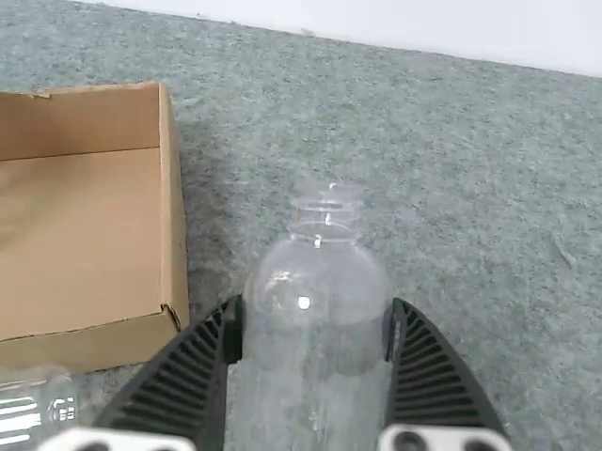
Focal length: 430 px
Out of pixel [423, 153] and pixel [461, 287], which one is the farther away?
Pixel [423, 153], I'd say.
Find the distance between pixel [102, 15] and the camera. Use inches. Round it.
The depth is 14 inches.
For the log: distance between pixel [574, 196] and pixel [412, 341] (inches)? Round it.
9 inches or so.
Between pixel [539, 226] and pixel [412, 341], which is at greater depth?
Pixel [539, 226].
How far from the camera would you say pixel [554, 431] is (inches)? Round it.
Estimated at 8 inches.
